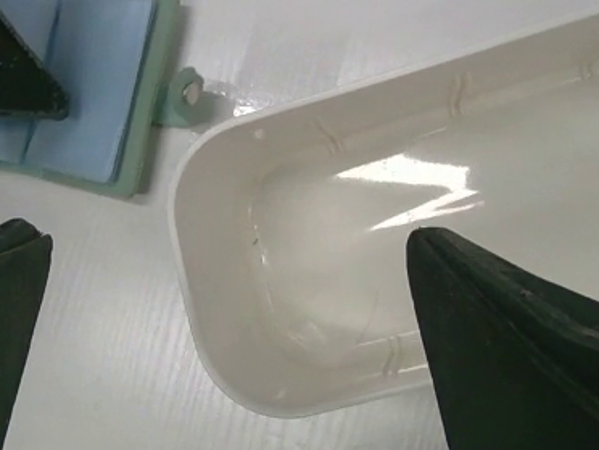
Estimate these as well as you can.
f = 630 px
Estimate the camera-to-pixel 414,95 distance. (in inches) 9.7 in.
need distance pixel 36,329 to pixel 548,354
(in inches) 11.2 in.
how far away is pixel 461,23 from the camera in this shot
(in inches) 11.2 in.
